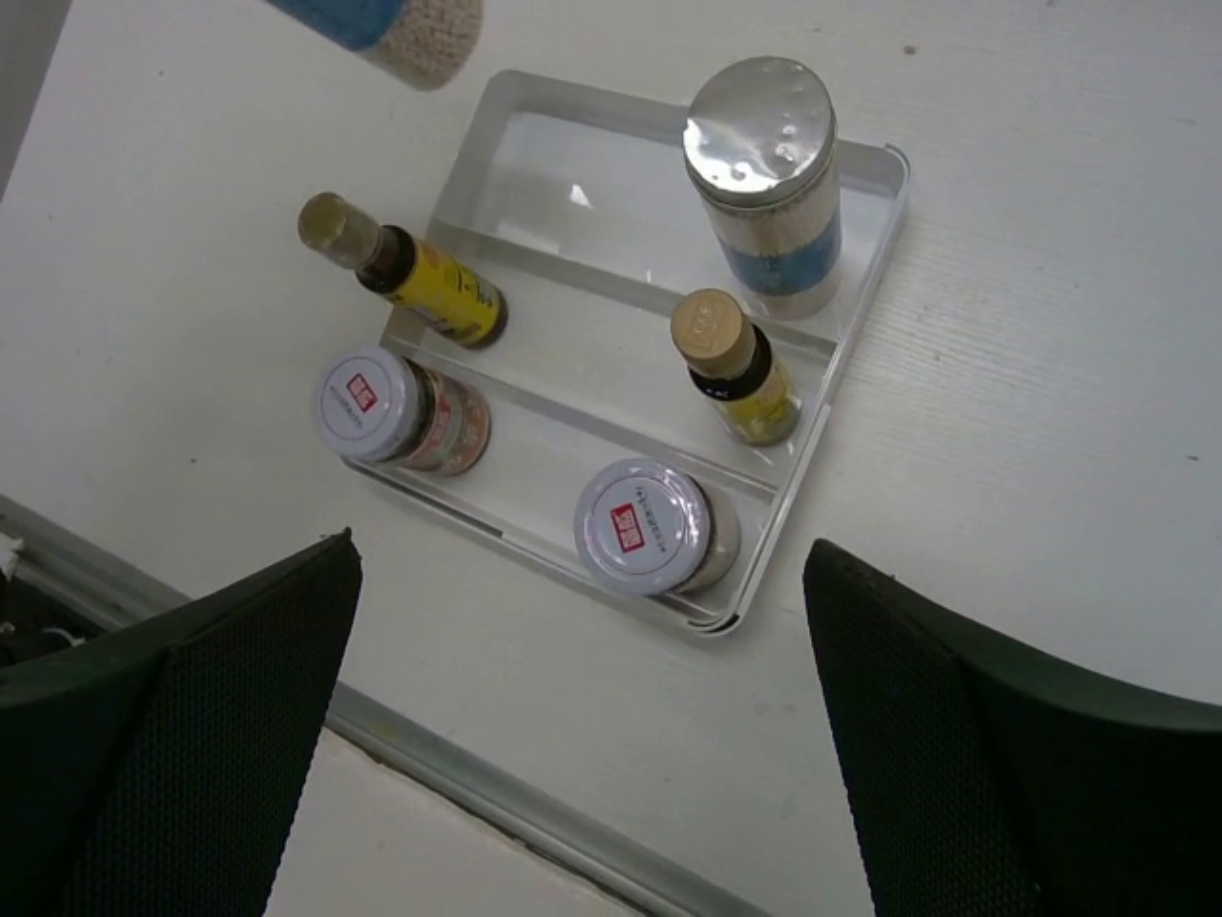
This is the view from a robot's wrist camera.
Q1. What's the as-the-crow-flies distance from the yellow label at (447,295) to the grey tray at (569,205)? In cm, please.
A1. 11.2 cm

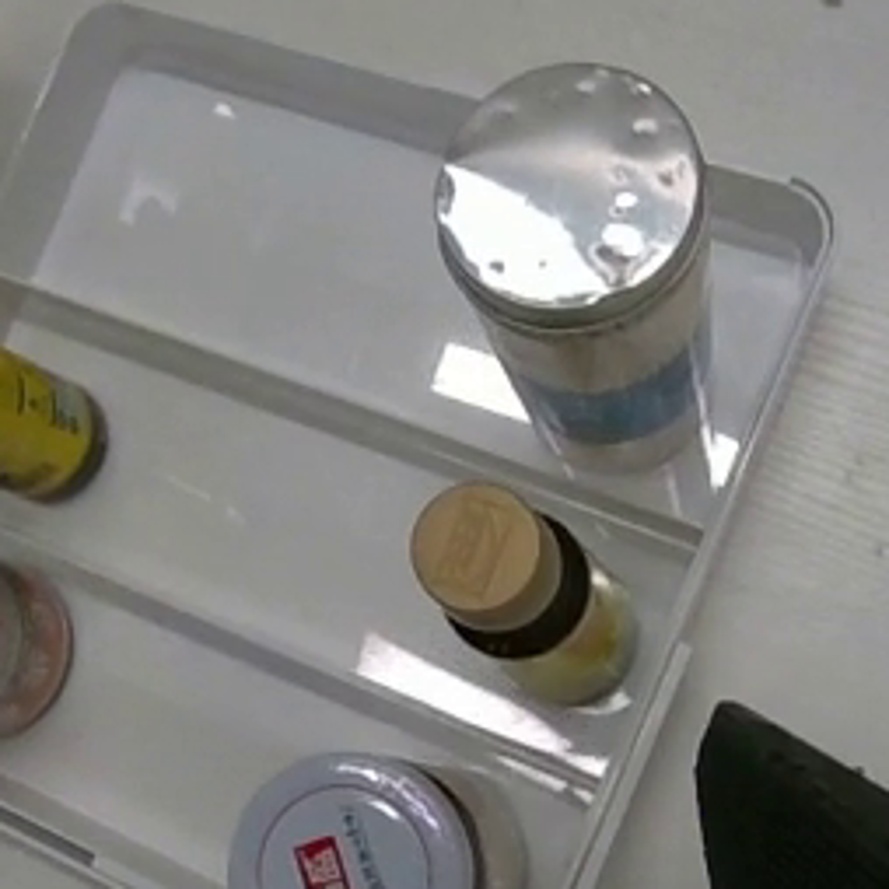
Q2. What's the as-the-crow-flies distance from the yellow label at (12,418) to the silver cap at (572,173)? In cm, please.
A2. 20.5 cm

